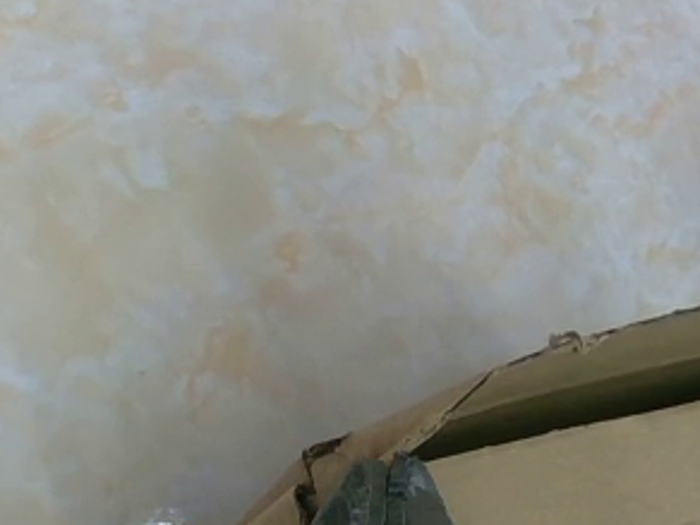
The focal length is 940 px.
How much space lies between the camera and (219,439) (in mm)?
295

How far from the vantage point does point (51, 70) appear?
1.046ft

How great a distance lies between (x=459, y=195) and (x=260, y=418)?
5.50 inches

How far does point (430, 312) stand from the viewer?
36.0 cm

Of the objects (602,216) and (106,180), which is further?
(602,216)

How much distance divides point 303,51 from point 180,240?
0.106 metres

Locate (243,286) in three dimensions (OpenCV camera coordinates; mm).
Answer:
(-36, 9, 323)

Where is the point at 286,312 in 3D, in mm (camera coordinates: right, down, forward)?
(-22, 18, 327)

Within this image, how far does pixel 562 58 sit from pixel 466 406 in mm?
338

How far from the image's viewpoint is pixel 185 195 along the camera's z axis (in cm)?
32.5

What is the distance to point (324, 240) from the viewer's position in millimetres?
348

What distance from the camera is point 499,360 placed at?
1.213 ft

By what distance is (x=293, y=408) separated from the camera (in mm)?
313

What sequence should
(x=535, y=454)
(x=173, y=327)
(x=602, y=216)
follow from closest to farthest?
(x=535, y=454), (x=173, y=327), (x=602, y=216)

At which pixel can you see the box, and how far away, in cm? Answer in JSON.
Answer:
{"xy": [682, 473], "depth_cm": 19.7}

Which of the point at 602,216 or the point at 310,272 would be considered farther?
the point at 602,216

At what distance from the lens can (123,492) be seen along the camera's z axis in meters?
0.273

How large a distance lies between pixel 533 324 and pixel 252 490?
149mm
